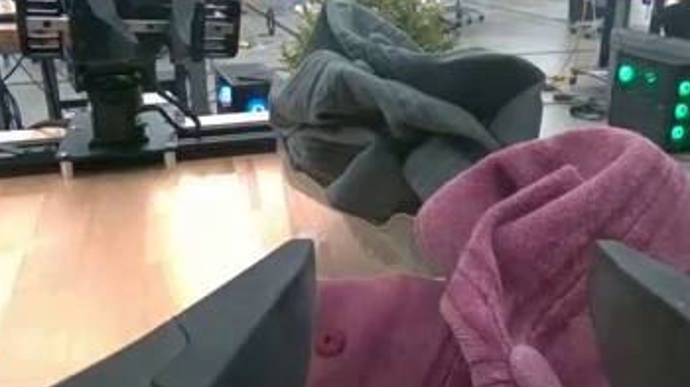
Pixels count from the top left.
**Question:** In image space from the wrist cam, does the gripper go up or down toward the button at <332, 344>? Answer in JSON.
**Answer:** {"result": "down"}

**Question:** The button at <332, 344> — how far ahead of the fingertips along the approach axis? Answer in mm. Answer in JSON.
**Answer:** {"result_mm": 52}

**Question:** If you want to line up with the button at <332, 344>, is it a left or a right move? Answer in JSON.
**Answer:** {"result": "left"}

